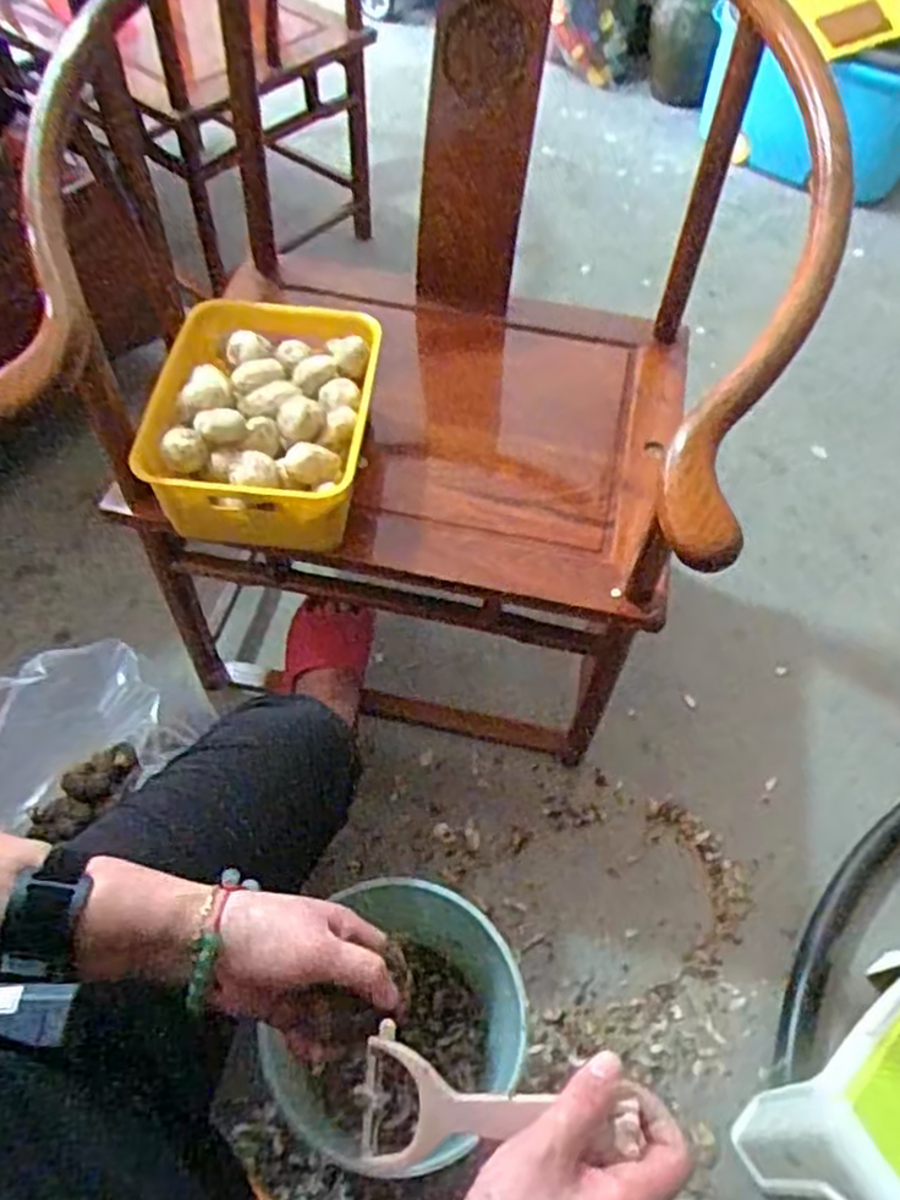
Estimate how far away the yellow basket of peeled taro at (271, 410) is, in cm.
83.6
